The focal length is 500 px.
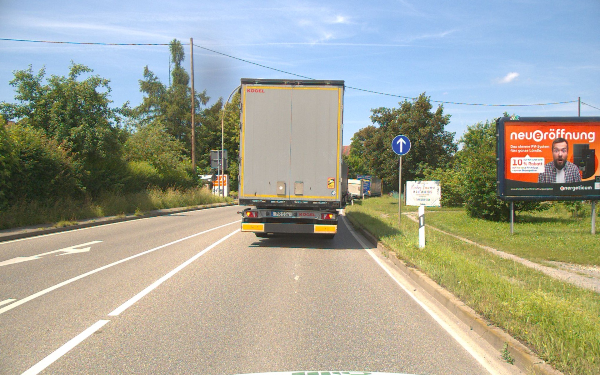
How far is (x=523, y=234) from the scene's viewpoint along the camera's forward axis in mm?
17884

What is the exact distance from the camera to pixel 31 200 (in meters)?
17.3

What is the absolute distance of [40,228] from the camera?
15319 mm

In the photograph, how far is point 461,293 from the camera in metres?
6.57

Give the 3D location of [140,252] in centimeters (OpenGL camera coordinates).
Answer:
(-363, -144, -1118)

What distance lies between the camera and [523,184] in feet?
59.0

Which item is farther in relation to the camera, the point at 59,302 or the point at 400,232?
the point at 400,232

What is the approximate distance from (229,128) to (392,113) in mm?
24412

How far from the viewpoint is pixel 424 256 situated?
32.1 ft

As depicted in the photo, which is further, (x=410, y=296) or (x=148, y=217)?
(x=148, y=217)

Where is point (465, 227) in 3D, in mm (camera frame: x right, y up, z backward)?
(6635, -1703, -20807)

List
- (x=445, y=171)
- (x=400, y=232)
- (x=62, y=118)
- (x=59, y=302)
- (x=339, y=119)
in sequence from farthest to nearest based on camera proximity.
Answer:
(x=445, y=171) > (x=62, y=118) > (x=400, y=232) > (x=339, y=119) > (x=59, y=302)

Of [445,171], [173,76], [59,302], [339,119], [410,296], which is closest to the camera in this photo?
[59,302]

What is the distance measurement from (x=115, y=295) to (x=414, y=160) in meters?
36.4

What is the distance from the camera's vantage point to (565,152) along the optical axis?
59.2 feet

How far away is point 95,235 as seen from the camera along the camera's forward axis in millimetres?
14608

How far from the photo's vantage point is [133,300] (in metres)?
6.63

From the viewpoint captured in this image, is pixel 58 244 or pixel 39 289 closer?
pixel 39 289

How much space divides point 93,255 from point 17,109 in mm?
14010

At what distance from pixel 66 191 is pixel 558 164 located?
1828 cm

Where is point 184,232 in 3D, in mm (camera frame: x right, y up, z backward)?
(-3759, -1434, -15744)

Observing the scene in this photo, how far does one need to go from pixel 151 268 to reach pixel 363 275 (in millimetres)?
3826

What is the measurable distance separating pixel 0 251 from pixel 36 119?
38.4 ft
